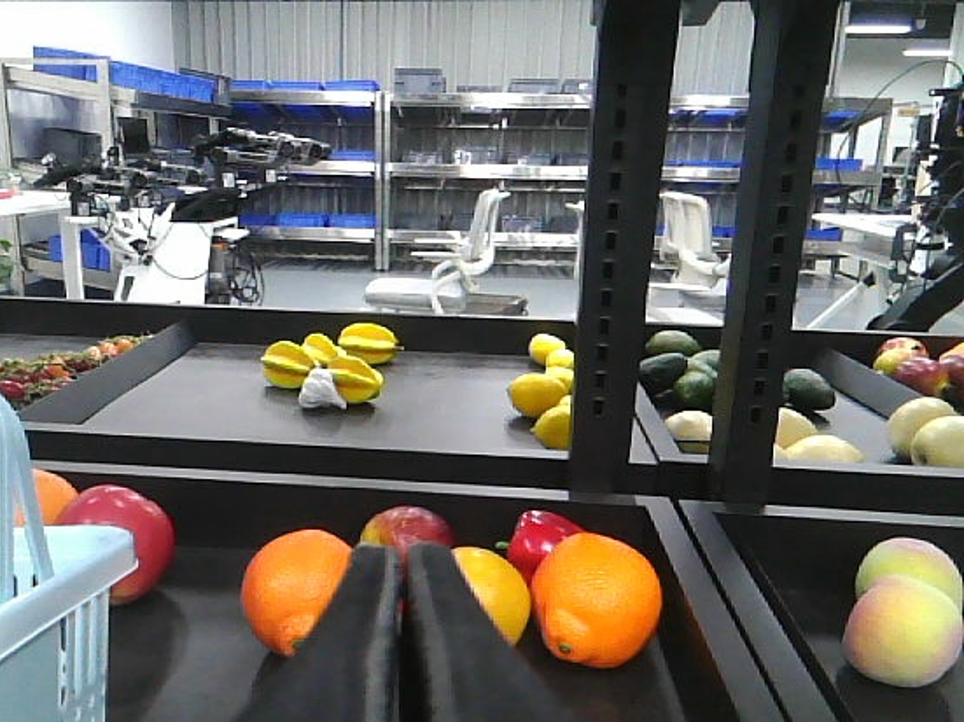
The axial distance from the jaws to the handle is 0.256m.
The lateral shift required before the jaws line up with the handle is 0.175m to the left.
